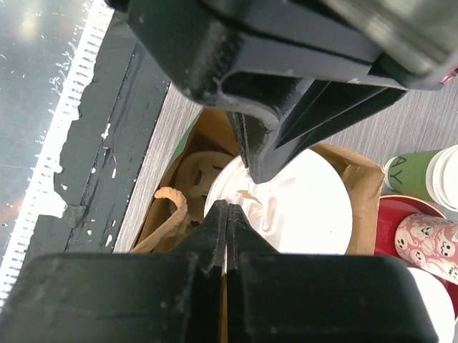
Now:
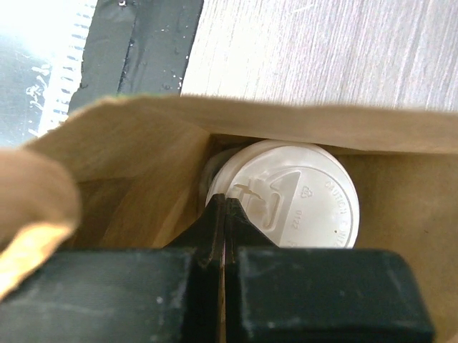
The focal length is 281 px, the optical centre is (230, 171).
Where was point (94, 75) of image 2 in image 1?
[103, 74]
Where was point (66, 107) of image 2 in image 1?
[79, 95]
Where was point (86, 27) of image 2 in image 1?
[101, 38]
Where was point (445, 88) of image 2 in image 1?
hidden
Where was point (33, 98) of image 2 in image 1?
[54, 86]
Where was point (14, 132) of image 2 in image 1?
[36, 110]
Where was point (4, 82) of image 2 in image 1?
[32, 71]
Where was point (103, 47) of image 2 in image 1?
[112, 55]
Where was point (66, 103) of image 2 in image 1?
[80, 92]
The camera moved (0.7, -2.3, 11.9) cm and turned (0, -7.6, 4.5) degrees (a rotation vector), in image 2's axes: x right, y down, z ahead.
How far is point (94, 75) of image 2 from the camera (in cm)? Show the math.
Match in image 1: (103, 74)
Lens distortion: small
With the camera's turn undone = (103, 74) rotated by (0, 7.6, -4.5) degrees = (139, 87)
Parallax in x = 139 - 94 = 45 px
Pixels from centre = 139 - 230 = -91 px
Depth = (focal length * move right - pixels from centre * move ahead) / parallax = (281 * 0.7 - (-91) * 11.9) / 45 = (196.7 - (-1082.9)) / 45 = 1279.6 / 45 = 28.4 cm
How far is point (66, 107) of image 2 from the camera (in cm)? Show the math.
Match in image 1: (79, 95)
Lens distortion: small
With the camera's turn undone = (79, 95) rotated by (0, 7.6, -4.5) degrees = (119, 109)
Parallax in x = 119 - 66 = 53 px
Pixels from centre = 119 - 230 = -111 px
Depth = (focal length * move right - pixels from centre * move ahead) / parallax = (281 * 0.7 - (-111) * 11.9) / 53 = (196.7 - (-1320.9)) / 53 = 1517.6 / 53 = 28.6 cm
